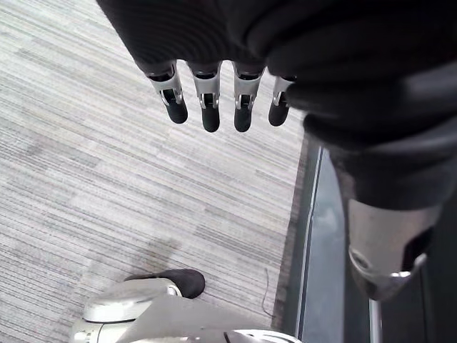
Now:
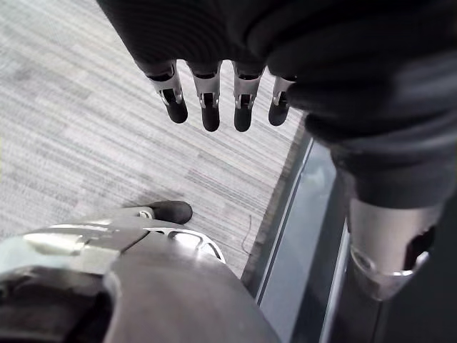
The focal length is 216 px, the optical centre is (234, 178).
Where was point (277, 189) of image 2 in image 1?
[289, 236]
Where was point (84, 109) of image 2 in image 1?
[93, 177]
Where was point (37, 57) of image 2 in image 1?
[49, 133]
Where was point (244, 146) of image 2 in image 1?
[249, 196]
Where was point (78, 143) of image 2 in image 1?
[85, 211]
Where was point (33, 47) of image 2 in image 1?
[46, 125]
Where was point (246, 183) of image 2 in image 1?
[257, 233]
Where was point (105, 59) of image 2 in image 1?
[114, 130]
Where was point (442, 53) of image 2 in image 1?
on the gripper
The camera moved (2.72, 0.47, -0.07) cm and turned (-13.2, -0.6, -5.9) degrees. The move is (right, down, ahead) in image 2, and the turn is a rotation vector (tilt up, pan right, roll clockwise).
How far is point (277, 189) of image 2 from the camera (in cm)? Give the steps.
Same point in image 1: (289, 236)
Lens distortion: small
Corrected for the turn = (289, 236) rotated by (13.2, 0.6, 5.9) degrees = (286, 190)
Parallax in x = 286 − 277 = 9 px, too small to triangulate
Depth ≈ 70.3 cm
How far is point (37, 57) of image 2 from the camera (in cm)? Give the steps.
Same point in image 1: (49, 133)
Lens distortion: small
Corrected for the turn = (49, 133) rotated by (13.2, 0.6, 5.9) degrees = (45, 57)
Parallax in x = 45 − 37 = 8 px, too small to triangulate
Depth ≈ 55.7 cm
